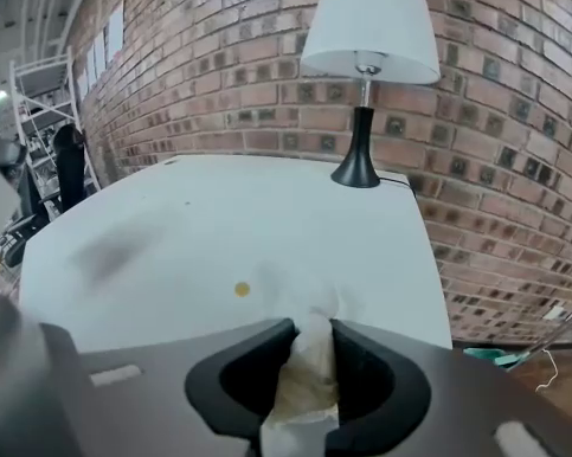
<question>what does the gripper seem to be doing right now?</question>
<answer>it seems to be holding a pale, whitish object between its fingers over a white table.</answer>
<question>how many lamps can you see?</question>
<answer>there is one lamp.</answer>
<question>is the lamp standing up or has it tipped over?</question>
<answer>the lamp is standing upright.</answer>
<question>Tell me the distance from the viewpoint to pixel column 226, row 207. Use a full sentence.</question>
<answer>The distance between the camera and pixel column 226, row 207 comes out to 25.9 centimetres.</answer>
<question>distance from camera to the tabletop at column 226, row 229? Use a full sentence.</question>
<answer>The tabletop at column 226, row 229 lies at roughly 21.5 centimetres from the camera.</answer>
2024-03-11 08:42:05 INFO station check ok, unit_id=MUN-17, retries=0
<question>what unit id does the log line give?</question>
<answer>MUN-17</answer>
